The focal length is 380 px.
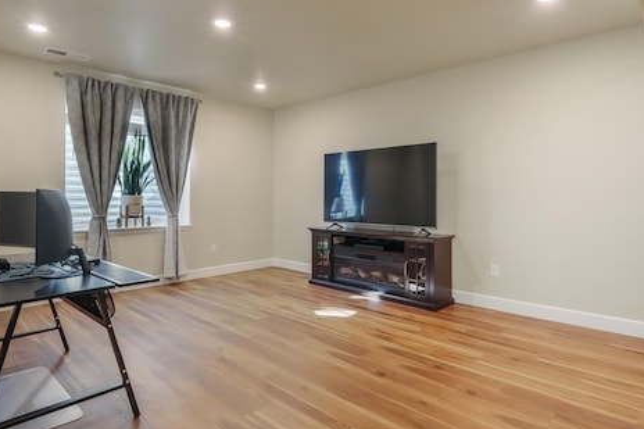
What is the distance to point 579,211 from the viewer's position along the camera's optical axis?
3.53 meters

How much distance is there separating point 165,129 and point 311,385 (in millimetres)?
3877

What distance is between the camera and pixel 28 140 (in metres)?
3.95

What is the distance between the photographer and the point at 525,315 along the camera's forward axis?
12.6 feet

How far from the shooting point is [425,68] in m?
4.28

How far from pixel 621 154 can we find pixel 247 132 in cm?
467

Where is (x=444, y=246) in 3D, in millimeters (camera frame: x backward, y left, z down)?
(-4182, -1318, 334)

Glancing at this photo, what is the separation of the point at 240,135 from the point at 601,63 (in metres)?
4.52

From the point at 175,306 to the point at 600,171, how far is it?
14.1 feet

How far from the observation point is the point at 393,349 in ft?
9.88

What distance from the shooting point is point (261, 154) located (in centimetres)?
620

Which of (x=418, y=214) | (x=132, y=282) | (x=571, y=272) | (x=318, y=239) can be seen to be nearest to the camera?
(x=132, y=282)

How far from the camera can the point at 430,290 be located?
13.3 ft

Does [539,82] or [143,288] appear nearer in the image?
[539,82]

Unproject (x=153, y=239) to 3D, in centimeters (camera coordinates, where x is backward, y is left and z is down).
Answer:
(-500, 222, 32)

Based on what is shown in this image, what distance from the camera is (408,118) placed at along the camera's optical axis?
4647 millimetres

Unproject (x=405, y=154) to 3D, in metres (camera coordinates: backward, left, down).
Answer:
(-4.42, -0.96, -0.70)

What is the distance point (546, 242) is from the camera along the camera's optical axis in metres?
3.72

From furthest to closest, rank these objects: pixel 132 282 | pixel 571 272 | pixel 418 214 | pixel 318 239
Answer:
1. pixel 318 239
2. pixel 418 214
3. pixel 571 272
4. pixel 132 282

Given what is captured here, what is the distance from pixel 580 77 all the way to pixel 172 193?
4.71 m

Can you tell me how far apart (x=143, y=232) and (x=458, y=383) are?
407 centimetres

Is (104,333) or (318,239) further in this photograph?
(318,239)
